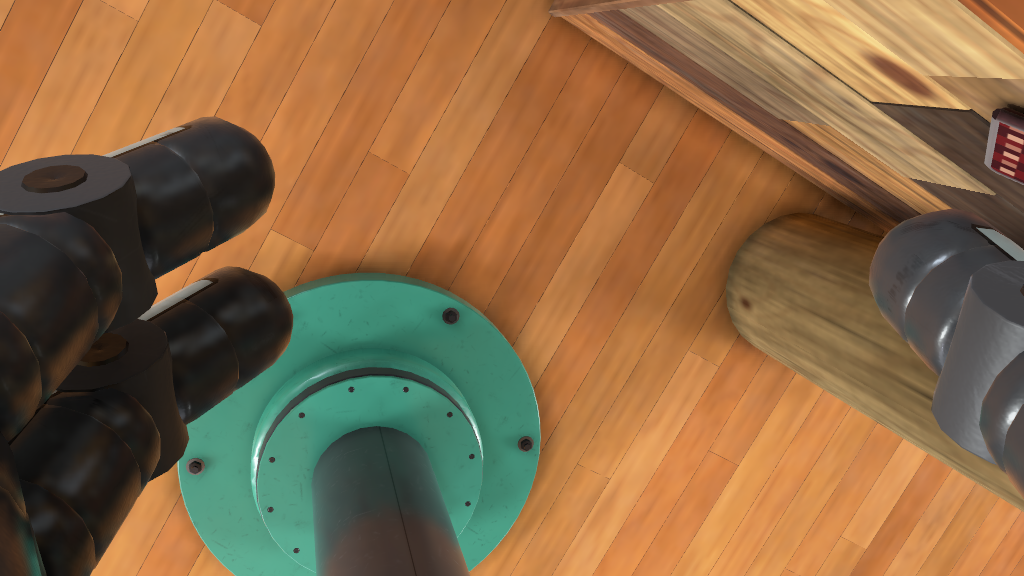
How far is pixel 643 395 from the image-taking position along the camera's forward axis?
1493 mm

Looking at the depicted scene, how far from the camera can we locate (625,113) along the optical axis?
1366mm

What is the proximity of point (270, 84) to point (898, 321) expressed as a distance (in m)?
1.21

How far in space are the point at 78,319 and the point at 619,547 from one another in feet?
5.08

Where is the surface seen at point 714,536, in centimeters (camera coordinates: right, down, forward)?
(35.8, 44.0, 159.7)

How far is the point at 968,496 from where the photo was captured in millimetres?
1713

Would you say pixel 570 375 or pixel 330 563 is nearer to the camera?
pixel 330 563

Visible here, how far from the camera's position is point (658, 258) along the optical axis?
1438 mm

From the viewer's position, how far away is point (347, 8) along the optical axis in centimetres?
123.5

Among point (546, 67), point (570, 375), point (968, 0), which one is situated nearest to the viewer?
point (968, 0)

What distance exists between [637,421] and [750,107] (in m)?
0.57

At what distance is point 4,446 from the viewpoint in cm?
7.2

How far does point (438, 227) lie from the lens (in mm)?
1341

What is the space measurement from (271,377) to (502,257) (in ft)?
1.25

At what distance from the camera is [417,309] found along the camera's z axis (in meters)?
1.32

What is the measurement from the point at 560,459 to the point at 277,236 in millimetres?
581

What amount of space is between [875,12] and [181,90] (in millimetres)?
900

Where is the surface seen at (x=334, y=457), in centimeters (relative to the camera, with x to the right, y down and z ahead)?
(-23.4, 22.4, 119.2)

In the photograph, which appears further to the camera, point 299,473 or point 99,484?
point 299,473

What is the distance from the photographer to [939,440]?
102.3 cm

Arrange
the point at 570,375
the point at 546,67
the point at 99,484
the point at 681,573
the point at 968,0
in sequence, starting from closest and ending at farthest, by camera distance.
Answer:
the point at 99,484
the point at 968,0
the point at 546,67
the point at 570,375
the point at 681,573

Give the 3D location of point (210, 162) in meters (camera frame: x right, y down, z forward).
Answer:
(-0.037, -0.016, 0.112)

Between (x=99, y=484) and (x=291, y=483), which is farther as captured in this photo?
(x=291, y=483)
